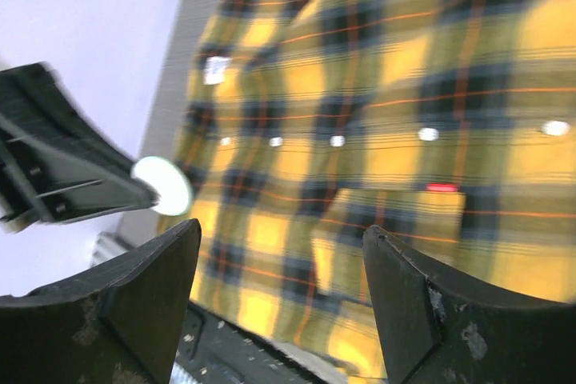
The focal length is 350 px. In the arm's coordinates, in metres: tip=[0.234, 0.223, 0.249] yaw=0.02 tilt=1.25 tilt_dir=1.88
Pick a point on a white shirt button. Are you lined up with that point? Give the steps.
White shirt button: pixel (429, 134)
Going straight down, the gripper lands at: (436, 259)
Error right in the image ≈ 0.005 m, after correcting for the viewing angle (in raw pixels, the point is left of the landing spot)
Error up in the image ≈ 0.121 m
Image right, in the arm's axes = (cos(yaw), sin(yaw)) = (cos(0.02), sin(0.02)) = (1.000, 0.020)
Image up, in the arm's axes = (-sin(yaw), cos(yaw)) = (-0.020, 1.000)
Move = error right · image right + error up · image up = 0.005 · (1.000, 0.020) + 0.121 · (-0.020, 1.000) = (0.003, 0.121) m
Goal = tip + move = (0.234, 0.223) + (0.003, 0.121) = (0.237, 0.344) m
Length of the move = √(0.003² + 0.121²) = 0.121 m
Lined up (within 0.02 m)? 0.121 ≥ 0.02, so no
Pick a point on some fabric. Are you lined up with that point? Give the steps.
Fabric: pixel (386, 100)
Going straight down, the gripper lands at: (436, 259)
Error right in the image ≈ -0.029 m
Error up in the image ≈ 0.163 m
Image right, in the arm's axes = (cos(yaw), sin(yaw)) = (cos(0.02), sin(0.02)) = (1.000, 0.020)
Image up, in the arm's axes = (-sin(yaw), cos(yaw)) = (-0.020, 1.000)
Move = error right · image right + error up · image up = -0.029 · (1.000, 0.020) + 0.163 · (-0.020, 1.000) = (-0.032, 0.162) m
Goal = tip + move = (0.234, 0.223) + (-0.032, 0.162) = (0.202, 0.385) m
Length of the move = √((-0.032)² + 0.162²) = 0.165 m
Lined up (within 0.02 m)? 0.165 ≥ 0.02, so no
